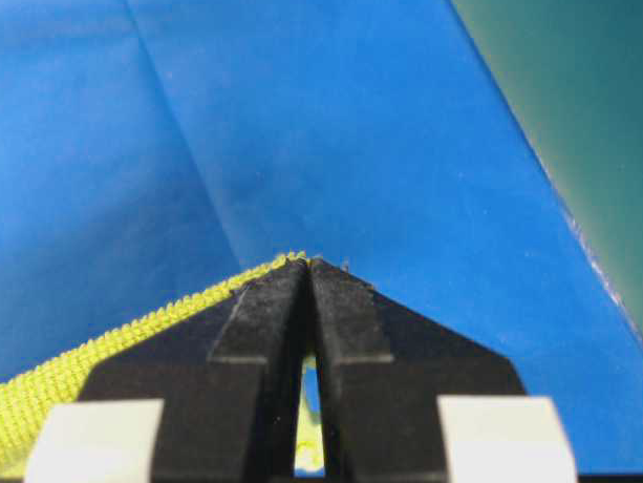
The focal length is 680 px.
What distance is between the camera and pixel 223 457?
76mm

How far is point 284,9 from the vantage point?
393mm

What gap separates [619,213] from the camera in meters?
0.376

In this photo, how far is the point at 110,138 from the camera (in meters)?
0.352

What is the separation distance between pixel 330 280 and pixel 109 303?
0.217 metres

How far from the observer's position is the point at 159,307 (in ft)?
1.063

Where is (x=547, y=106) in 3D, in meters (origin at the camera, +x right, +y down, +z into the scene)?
(0.130, -0.078, 0.396)

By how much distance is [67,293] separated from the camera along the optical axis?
1.054ft

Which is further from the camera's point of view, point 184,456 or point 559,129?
point 559,129

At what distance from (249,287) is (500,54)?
324 millimetres

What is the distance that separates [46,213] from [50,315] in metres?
0.052

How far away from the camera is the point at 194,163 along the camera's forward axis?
0.352 metres

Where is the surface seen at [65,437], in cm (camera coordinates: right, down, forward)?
(-2.8, 2.1, 7.3)

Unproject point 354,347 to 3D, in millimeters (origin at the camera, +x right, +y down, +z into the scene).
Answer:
(5, 15, 95)

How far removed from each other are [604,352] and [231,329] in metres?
0.293

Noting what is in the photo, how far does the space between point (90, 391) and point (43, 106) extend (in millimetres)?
311

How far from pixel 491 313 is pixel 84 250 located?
204 millimetres

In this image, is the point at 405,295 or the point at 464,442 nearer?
the point at 464,442

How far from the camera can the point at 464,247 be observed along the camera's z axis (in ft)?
1.163

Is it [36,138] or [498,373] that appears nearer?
[498,373]

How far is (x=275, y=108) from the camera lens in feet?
1.212
